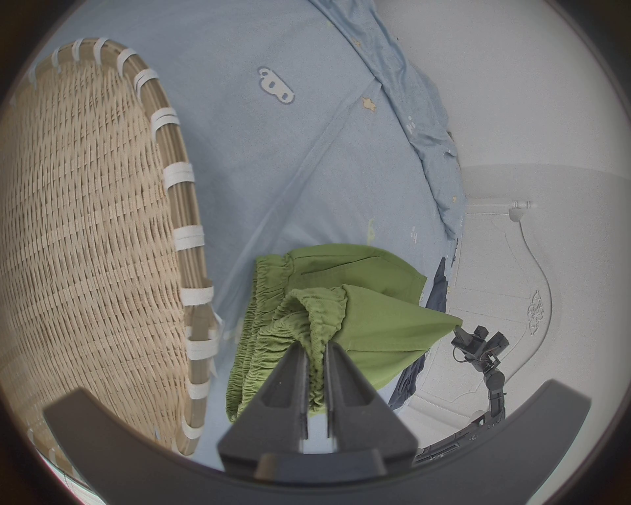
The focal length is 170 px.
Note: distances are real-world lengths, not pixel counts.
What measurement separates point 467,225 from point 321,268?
129.9 centimetres

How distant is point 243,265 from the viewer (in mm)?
138

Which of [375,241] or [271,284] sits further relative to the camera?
[375,241]

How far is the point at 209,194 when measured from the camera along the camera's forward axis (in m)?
0.115

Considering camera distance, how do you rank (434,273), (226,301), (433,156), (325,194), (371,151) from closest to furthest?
(226,301), (325,194), (371,151), (433,156), (434,273)

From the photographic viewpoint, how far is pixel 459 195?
565 mm

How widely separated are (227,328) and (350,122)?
303 mm

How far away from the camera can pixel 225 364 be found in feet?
0.425

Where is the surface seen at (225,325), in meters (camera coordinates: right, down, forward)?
(-0.078, 0.063, 0.130)

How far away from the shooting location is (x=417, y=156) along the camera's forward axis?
399 millimetres

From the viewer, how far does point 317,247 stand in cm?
16.5

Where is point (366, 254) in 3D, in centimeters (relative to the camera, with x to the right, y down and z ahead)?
(6.6, 0.2, 21.8)

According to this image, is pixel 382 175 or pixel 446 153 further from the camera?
pixel 446 153

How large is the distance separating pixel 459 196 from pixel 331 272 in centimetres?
75.1

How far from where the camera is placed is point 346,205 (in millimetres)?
217

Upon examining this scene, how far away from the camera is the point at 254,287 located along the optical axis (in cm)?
13.8

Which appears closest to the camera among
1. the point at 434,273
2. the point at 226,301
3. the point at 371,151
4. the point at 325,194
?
the point at 226,301

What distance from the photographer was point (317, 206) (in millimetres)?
186

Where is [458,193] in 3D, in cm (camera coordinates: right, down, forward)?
(59.1, -24.4, 55.3)

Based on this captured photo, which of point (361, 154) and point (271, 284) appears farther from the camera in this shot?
point (361, 154)

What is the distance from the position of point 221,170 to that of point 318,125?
13.0 cm

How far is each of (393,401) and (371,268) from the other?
2.028 ft
